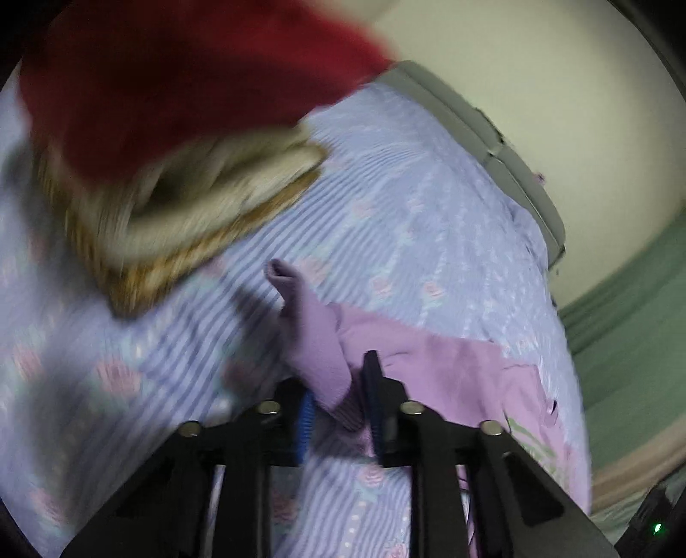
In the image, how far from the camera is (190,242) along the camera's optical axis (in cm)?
10.1

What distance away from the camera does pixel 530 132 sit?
1288mm

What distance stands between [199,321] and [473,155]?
1.74m

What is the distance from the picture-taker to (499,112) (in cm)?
131.7

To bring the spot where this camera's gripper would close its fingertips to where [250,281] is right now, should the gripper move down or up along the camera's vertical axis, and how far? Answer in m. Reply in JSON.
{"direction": "up", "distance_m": 0.040}

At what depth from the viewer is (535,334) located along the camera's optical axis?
16.42 inches

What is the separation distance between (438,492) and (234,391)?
94 millimetres

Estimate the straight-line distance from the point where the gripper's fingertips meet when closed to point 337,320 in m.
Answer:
0.03

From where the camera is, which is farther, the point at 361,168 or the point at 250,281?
the point at 361,168

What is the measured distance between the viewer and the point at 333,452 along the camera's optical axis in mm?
121

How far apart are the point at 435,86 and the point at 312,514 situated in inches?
76.69

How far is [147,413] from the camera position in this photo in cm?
8.3

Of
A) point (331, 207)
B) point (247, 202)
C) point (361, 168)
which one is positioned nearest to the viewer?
point (247, 202)

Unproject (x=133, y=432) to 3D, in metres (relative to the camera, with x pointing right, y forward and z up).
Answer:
(-0.086, 0.074, -0.059)

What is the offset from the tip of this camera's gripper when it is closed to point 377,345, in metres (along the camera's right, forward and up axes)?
(0.024, 0.031, 0.001)

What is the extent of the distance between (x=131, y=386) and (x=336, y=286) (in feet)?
0.43

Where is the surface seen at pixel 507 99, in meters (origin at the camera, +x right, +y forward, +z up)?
(1.219, 1.226, 1.390)

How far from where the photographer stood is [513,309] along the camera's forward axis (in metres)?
0.37

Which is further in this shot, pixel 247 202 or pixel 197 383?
pixel 247 202

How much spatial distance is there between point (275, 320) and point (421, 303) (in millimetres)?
130

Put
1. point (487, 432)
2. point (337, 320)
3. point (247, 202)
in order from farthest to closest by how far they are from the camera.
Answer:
1. point (337, 320)
2. point (247, 202)
3. point (487, 432)

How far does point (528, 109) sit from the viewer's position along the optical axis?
1189 millimetres

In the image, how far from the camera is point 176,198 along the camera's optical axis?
93 millimetres

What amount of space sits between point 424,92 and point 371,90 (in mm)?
519

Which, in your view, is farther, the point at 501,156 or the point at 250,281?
the point at 501,156

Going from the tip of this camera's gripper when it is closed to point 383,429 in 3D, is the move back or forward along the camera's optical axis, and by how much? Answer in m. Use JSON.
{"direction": "back", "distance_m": 0.060}

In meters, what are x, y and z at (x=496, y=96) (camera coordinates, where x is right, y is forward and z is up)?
(1.139, 1.253, 1.406)
